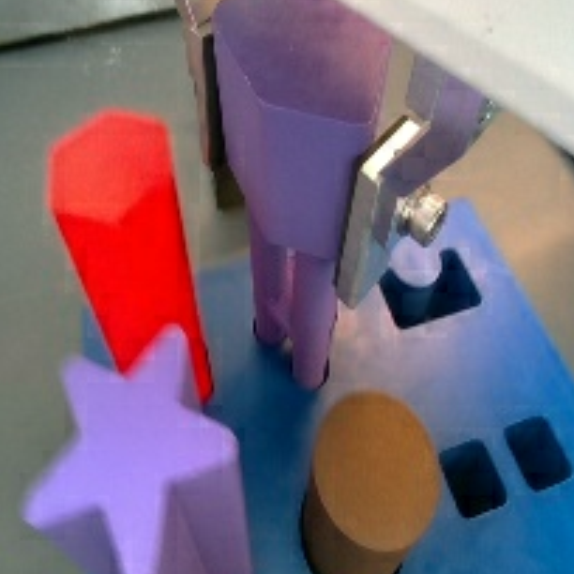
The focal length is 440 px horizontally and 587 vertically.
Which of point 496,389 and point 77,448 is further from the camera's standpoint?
point 496,389

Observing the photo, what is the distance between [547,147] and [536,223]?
73mm

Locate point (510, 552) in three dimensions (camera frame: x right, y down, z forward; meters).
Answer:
(0.089, 0.080, 0.180)

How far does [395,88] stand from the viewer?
411mm

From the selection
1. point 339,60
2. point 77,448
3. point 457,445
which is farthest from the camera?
point 457,445

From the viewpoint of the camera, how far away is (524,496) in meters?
0.191

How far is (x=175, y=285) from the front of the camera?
0.500 feet

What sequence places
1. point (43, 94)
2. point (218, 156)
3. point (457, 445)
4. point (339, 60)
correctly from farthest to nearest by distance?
point (43, 94), point (457, 445), point (218, 156), point (339, 60)

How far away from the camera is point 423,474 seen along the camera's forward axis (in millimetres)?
142

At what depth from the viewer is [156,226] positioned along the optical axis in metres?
0.132

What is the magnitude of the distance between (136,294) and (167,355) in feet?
0.152

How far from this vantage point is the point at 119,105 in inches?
15.45

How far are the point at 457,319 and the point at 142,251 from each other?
0.167 metres

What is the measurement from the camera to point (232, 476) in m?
0.095

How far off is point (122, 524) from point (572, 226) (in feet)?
1.170

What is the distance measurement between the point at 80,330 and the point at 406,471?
223 millimetres

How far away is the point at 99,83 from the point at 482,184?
0.346 metres

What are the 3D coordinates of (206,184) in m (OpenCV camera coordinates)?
(-0.064, -0.061, 0.347)

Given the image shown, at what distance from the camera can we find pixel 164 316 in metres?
0.154

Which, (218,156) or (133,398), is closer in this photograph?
(133,398)

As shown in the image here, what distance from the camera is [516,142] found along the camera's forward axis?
38.0cm

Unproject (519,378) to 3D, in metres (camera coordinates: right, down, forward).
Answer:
(0.111, 0.033, 0.217)

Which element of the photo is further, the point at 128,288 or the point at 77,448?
the point at 128,288
